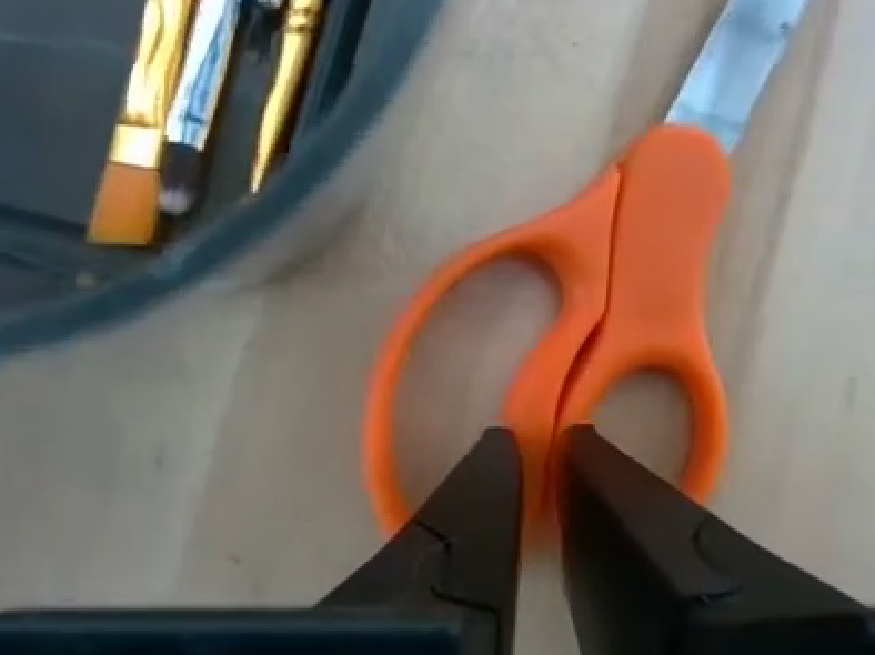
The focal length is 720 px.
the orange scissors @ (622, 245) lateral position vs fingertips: Right 1.2 cm.
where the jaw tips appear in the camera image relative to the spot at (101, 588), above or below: Above.
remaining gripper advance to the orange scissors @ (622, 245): 0.8 cm.
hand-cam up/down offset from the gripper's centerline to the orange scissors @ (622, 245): Up 3.1 cm.
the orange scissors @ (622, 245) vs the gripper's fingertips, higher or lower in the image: Higher.
